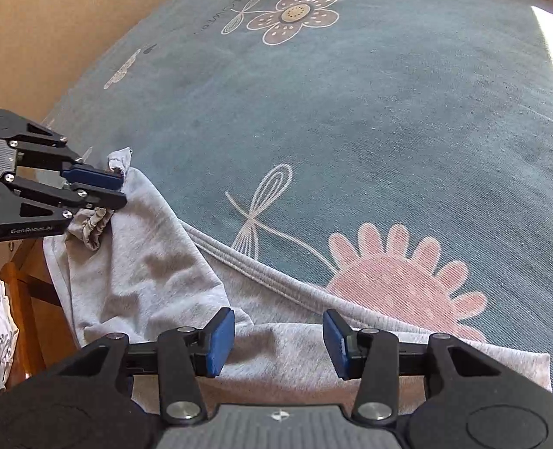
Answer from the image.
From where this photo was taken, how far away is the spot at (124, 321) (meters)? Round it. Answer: Estimated at 0.29m.
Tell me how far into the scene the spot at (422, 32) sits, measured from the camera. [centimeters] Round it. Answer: Somewhere near 33cm.
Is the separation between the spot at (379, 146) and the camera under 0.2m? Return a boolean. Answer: false
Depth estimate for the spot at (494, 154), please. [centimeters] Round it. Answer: 23cm, roughly.
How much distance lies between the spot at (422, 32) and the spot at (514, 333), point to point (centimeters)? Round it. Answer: The distance is about 36cm.
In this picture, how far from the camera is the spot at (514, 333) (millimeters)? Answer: Roughly 168mm.
